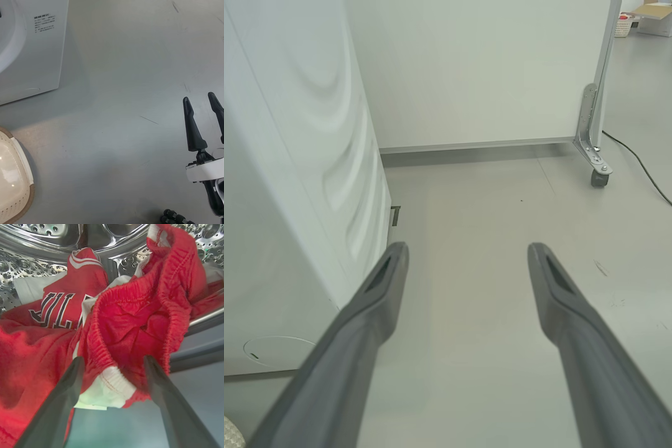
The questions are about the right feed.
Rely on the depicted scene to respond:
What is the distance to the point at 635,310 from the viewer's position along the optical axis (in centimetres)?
55.5

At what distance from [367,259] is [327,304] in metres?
0.150

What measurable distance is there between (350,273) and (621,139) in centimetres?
102.9

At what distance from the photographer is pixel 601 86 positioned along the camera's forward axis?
0.812 m

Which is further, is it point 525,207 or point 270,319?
point 525,207

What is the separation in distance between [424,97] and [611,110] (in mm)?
856

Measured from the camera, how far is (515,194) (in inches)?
32.98

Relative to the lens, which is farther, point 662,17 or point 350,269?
point 662,17

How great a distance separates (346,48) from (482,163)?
55.6cm

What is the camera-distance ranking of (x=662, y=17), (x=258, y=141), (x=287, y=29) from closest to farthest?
(x=258, y=141)
(x=287, y=29)
(x=662, y=17)

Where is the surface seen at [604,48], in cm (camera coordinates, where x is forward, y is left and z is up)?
(75.0, -39.8, 44.6)

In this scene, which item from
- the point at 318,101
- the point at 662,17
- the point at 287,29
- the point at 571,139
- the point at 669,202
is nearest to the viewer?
the point at 287,29

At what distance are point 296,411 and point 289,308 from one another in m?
0.359

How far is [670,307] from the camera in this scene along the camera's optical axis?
554 mm

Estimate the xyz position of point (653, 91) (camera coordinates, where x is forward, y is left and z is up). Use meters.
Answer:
(1.371, -0.959, 0.622)

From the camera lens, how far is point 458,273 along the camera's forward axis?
0.639m

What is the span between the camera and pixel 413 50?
73.5 cm

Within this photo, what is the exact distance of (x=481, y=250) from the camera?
2.254 feet

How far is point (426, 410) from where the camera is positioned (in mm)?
447

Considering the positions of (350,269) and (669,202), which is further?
(669,202)

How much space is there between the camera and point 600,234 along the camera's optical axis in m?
0.708

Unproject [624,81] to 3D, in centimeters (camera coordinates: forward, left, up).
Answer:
(148.7, -88.9, 71.7)

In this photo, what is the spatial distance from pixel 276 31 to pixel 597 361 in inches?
13.85
